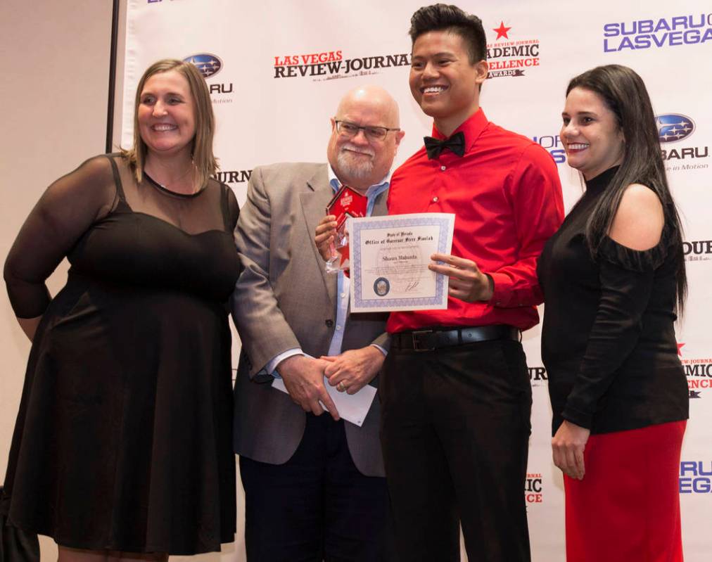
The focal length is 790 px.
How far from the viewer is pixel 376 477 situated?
116 inches

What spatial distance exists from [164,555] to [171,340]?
0.84m

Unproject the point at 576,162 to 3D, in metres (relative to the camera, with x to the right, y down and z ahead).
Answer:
(0.72, -0.39, 2.59)

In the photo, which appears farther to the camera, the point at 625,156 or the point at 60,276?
the point at 60,276

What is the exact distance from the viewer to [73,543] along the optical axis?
2.70 metres

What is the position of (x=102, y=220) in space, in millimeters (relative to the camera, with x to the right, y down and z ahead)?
(-904, -216, 2826)

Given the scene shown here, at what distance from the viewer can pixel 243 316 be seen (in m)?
2.97

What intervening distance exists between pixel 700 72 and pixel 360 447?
259cm

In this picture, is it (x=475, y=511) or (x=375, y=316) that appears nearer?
(x=475, y=511)

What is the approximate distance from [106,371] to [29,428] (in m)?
0.34

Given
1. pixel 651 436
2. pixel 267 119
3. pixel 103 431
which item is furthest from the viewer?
pixel 267 119

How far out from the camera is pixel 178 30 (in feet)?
15.5

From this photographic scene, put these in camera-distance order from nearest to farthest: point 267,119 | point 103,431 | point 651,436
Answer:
1. point 651,436
2. point 103,431
3. point 267,119

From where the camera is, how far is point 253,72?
4609 mm

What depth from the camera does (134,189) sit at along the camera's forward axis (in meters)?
2.92

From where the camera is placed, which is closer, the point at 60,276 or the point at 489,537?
the point at 489,537

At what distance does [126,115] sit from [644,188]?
10.8 ft

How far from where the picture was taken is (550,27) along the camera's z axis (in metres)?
4.18

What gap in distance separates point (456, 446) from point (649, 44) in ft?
8.44

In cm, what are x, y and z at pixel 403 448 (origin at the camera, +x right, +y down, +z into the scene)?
(16, 55, 262)

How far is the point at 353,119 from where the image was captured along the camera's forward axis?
10.1 ft

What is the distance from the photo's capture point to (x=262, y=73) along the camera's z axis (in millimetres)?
4594

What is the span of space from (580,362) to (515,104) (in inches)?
86.6
